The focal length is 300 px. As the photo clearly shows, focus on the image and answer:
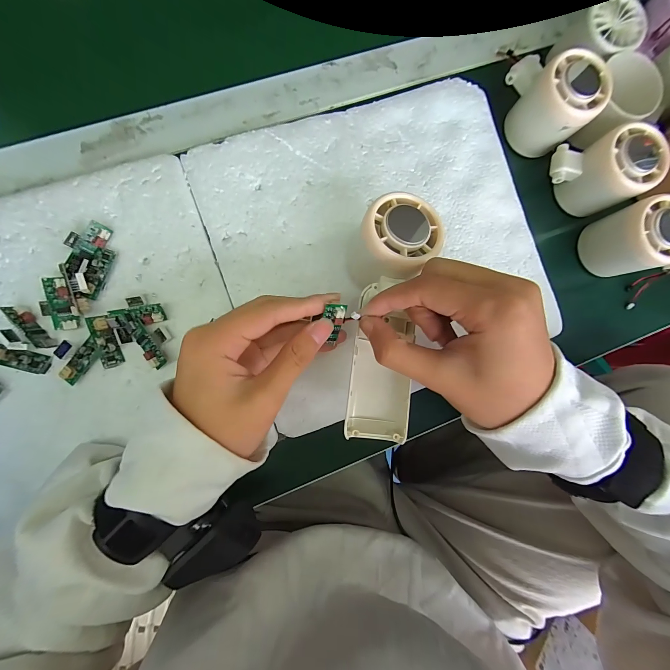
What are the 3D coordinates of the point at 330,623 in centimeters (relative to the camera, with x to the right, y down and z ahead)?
(-0.4, 22.6, 23.3)

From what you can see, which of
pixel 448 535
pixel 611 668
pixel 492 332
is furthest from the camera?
pixel 448 535

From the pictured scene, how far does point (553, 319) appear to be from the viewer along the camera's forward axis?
0.275m

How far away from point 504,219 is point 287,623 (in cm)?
37.9

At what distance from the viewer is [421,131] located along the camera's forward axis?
0.265 m

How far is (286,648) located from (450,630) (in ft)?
0.566

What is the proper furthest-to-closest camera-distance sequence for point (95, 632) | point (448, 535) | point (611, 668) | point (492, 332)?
point (448, 535)
point (611, 668)
point (95, 632)
point (492, 332)

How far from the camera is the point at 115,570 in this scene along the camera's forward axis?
172 mm

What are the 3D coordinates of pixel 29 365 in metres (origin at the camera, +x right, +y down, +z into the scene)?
(-0.219, 0.022, 0.213)

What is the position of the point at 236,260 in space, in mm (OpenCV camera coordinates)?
(-80, -61, 241)

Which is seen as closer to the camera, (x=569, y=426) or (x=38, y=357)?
(x=569, y=426)

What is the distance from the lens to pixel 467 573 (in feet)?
1.060

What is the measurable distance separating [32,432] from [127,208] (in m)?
0.183

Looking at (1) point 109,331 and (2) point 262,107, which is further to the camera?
(2) point 262,107

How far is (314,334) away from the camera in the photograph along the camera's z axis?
0.639 ft

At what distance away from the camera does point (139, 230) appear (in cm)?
23.0

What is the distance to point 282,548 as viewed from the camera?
263 millimetres

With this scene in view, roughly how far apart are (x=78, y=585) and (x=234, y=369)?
0.140 meters

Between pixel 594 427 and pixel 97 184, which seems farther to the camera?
pixel 97 184

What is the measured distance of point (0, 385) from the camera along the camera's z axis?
0.214 metres

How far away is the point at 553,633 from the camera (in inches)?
13.33

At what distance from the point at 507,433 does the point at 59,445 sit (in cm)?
31.1

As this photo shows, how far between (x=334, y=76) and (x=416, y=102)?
7.7cm
